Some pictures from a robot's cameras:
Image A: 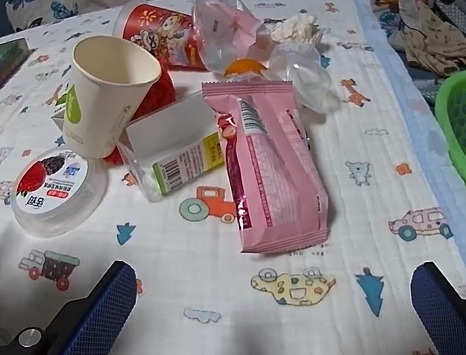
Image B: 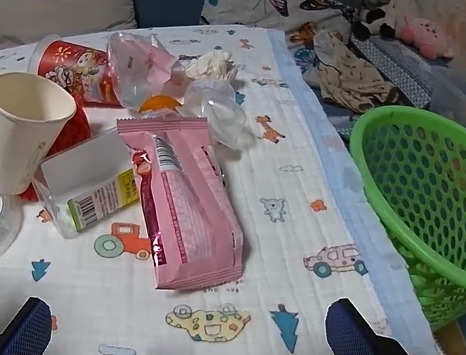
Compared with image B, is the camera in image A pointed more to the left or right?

left

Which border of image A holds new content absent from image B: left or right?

left

